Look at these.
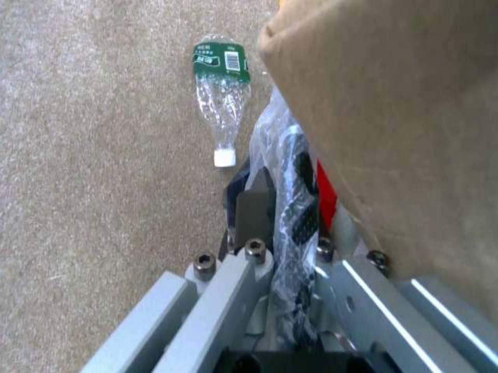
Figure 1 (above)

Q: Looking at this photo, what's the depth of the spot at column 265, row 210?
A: 12 cm.
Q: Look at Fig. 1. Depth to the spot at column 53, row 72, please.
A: 34 cm.
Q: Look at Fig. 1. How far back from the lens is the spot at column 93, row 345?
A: 30 cm.
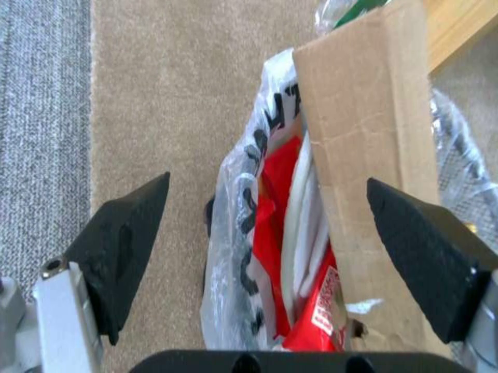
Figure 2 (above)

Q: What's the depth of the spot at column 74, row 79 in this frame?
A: 38 cm.
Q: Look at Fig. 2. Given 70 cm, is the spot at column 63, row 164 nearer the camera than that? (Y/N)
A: Y.
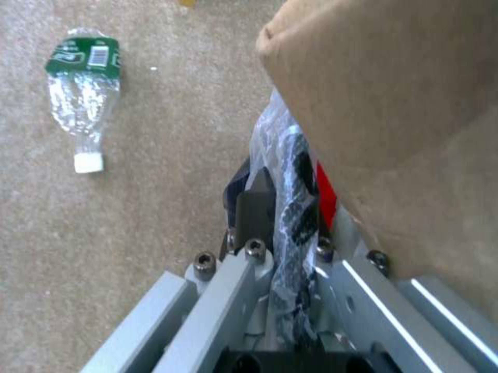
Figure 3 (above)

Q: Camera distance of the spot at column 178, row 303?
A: 8 cm.
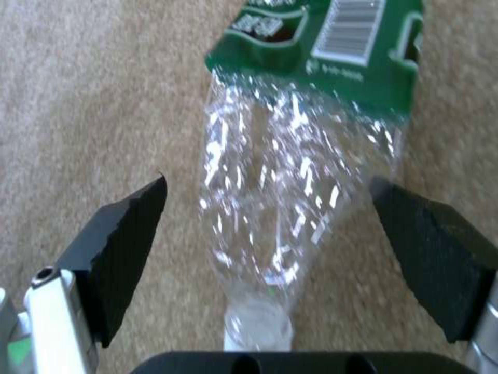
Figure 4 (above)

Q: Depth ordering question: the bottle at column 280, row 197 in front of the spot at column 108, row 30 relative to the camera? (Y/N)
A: Y.
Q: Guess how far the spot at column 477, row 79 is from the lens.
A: 11 cm.
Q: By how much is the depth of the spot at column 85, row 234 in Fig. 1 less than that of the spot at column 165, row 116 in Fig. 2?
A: 9 cm.
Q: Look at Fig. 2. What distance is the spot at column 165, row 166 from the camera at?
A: 39 cm.
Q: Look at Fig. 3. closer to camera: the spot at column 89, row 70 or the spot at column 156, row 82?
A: The spot at column 89, row 70.
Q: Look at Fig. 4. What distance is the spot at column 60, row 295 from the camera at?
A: 6 cm.
